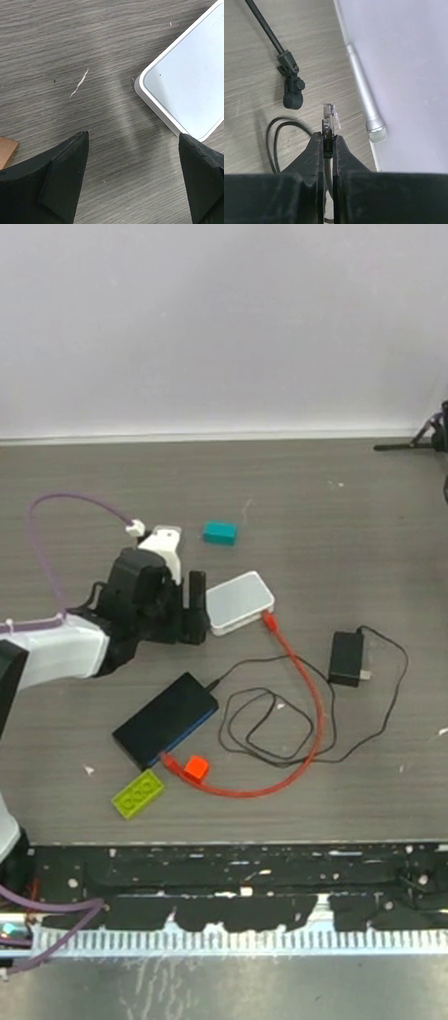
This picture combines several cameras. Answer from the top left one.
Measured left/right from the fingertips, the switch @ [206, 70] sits five centimetres right.
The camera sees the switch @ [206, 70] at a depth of fifteen centimetres.
